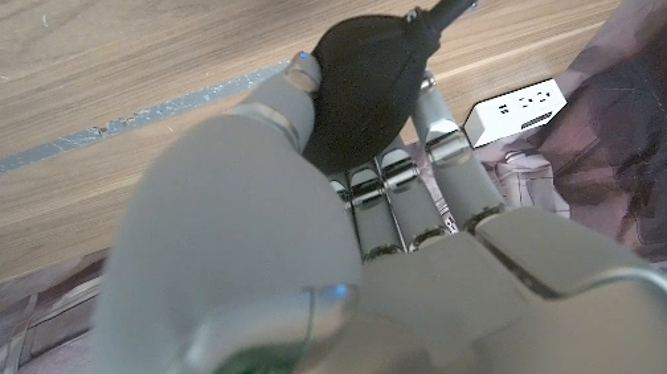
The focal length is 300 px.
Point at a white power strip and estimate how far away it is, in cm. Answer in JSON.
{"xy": [510, 114], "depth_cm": 47.7}
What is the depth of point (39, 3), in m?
0.182
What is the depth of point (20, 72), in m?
0.215
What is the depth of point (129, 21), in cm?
20.7
